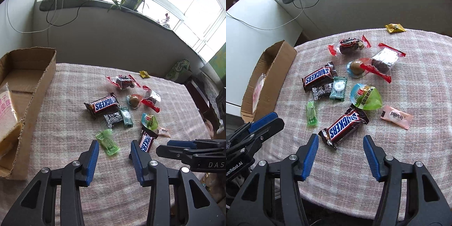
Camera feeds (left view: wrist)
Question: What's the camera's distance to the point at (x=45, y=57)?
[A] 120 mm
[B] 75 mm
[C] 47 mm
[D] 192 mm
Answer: [D]

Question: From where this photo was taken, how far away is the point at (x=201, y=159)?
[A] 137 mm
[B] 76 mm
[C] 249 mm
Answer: [B]

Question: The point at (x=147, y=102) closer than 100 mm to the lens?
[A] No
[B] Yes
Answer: [A]

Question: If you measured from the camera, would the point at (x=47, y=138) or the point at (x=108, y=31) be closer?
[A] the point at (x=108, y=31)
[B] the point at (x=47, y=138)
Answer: [B]

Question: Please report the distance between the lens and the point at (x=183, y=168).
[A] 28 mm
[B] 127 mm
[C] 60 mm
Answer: [C]

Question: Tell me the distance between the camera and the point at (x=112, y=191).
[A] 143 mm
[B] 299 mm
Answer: [A]

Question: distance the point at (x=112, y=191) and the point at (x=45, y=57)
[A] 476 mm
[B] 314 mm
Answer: [B]

